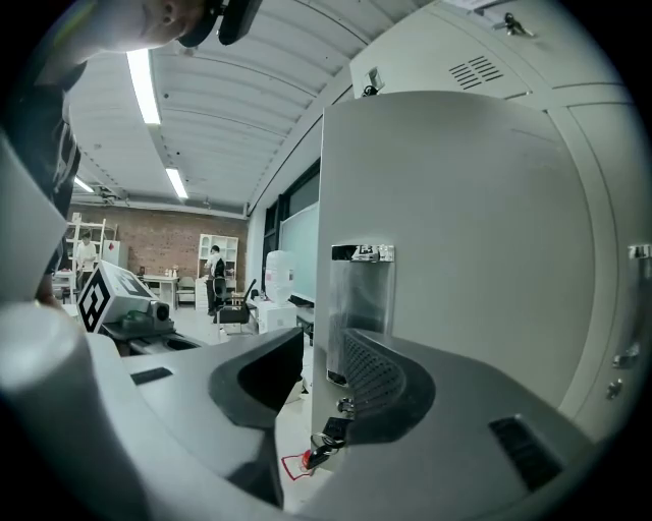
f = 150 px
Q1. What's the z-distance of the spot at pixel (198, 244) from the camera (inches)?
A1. 135.4in

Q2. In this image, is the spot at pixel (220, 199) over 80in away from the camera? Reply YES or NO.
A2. YES

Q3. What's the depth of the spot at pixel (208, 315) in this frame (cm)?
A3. 283.1cm

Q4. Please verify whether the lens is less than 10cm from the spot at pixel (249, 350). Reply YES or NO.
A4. YES

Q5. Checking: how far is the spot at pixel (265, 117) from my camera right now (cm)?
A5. 142.4cm

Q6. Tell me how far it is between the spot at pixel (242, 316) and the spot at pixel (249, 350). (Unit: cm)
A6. 241.1cm

